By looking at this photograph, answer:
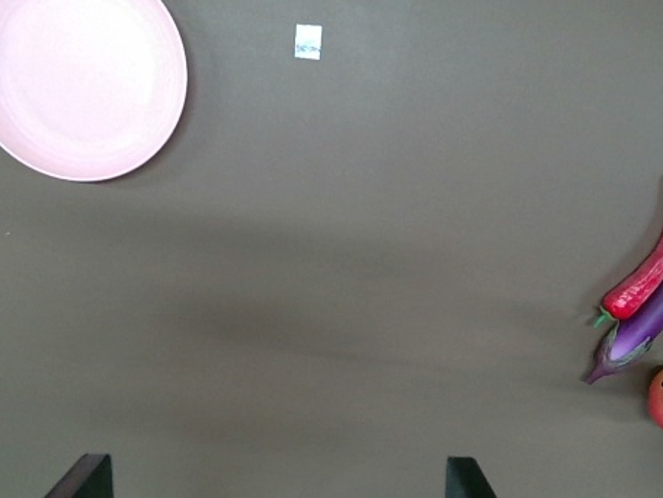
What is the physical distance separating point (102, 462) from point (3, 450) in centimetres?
57.6

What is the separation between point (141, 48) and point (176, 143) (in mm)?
91

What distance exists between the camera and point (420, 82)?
1.799 ft

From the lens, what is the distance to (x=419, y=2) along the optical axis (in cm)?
53.1

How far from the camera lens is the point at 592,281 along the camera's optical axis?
0.61 metres

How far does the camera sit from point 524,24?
54.3 cm

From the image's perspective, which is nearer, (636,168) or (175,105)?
(175,105)

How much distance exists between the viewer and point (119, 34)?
0.52m

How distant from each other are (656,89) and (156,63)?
0.49 meters

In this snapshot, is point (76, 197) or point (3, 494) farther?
point (3, 494)

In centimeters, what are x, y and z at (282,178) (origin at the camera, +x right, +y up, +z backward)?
(-4.9, 7.0, -56.0)

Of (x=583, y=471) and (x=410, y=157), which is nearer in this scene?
(x=410, y=157)

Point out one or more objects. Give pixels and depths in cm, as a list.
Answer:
- pink plate (71, 61): 51.8 cm

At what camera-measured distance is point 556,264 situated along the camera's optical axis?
602 mm

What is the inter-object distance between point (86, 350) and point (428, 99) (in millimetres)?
435

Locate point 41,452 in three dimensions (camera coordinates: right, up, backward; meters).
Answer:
(-0.321, -0.225, -0.609)

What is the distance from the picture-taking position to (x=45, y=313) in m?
0.57

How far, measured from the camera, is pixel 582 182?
1.914 feet
